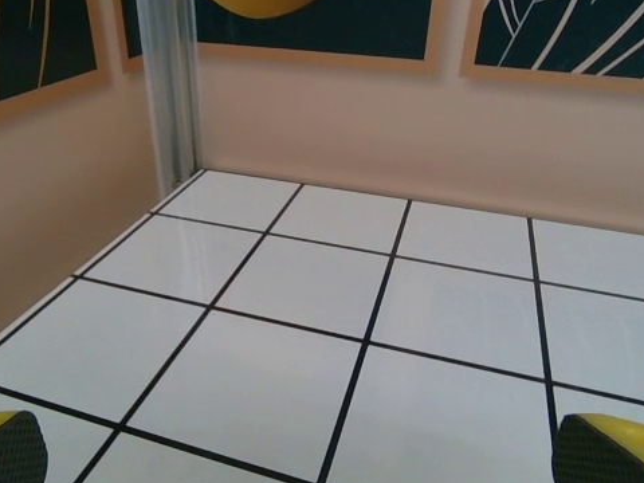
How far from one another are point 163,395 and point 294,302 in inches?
4.12

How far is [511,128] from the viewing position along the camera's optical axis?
18.21 inches

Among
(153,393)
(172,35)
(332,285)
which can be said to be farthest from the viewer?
(172,35)

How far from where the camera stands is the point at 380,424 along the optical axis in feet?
0.851

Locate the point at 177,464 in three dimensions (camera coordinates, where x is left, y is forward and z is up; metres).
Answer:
(0.064, 0.232, -0.100)

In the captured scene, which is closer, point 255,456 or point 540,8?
point 255,456

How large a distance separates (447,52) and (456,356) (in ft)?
0.874

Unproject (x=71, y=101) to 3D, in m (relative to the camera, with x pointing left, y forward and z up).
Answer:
(0.191, 0.393, 0.107)

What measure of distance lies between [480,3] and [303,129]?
18.5cm

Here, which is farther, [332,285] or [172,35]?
[172,35]

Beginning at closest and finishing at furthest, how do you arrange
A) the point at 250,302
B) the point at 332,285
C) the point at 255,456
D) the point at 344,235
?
the point at 255,456 < the point at 250,302 < the point at 332,285 < the point at 344,235

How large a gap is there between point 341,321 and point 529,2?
291mm

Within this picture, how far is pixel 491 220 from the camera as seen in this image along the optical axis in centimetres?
44.8

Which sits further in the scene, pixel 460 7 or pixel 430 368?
pixel 460 7

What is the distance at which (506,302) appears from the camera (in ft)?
1.152

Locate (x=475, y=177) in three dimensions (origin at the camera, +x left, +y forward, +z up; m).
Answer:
(-0.139, 0.490, 0.058)

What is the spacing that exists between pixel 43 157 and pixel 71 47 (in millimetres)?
90

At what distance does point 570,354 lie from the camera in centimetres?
31.0

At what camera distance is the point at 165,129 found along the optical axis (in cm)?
50.4

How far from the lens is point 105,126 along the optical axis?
43.2 centimetres

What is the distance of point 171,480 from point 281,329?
113 millimetres

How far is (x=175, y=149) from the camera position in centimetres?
52.1

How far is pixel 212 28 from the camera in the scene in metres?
0.490
